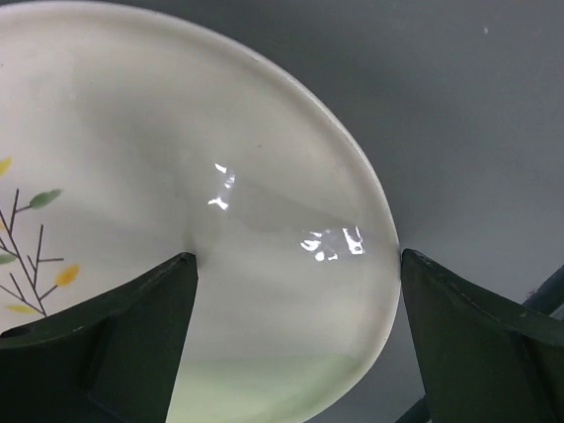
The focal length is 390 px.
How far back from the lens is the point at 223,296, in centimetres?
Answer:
Its depth is about 16.3 centimetres.
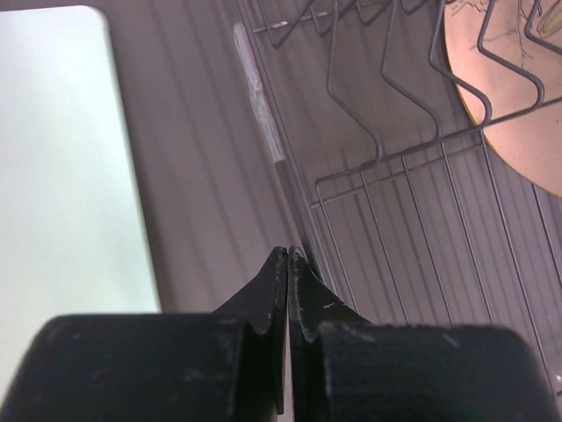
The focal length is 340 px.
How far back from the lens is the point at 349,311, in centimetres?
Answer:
Its depth is about 8.4 centimetres.
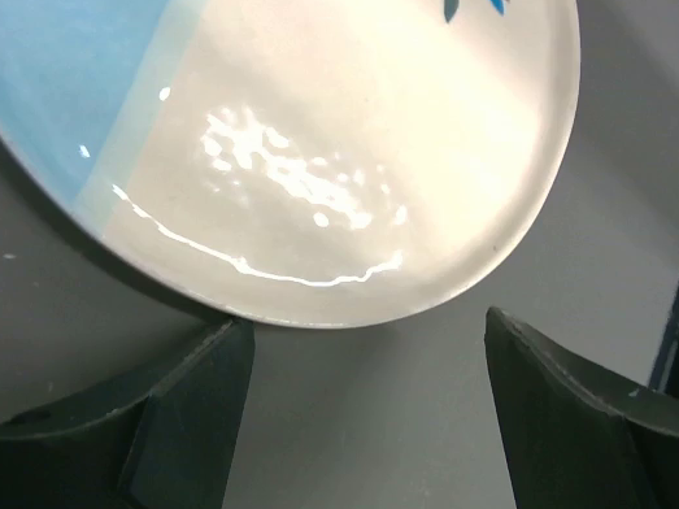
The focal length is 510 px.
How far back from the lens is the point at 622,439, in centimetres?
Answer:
Its depth is about 6.6 centimetres.
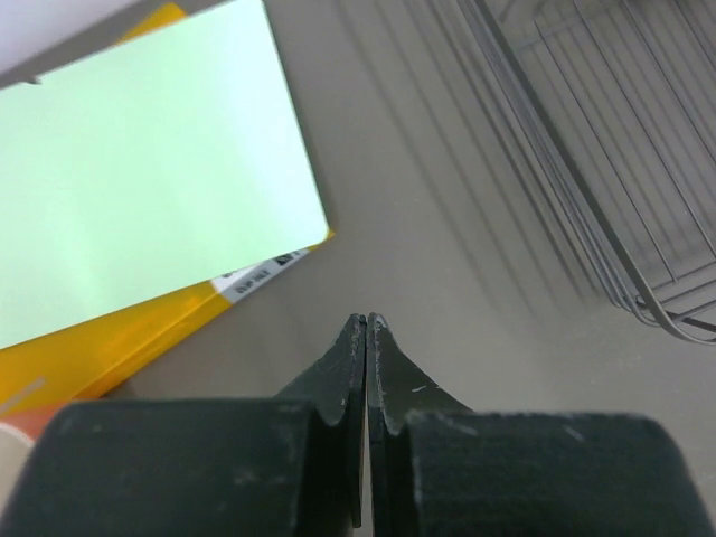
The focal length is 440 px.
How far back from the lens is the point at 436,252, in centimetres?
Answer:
Its depth is about 32.3 centimetres.
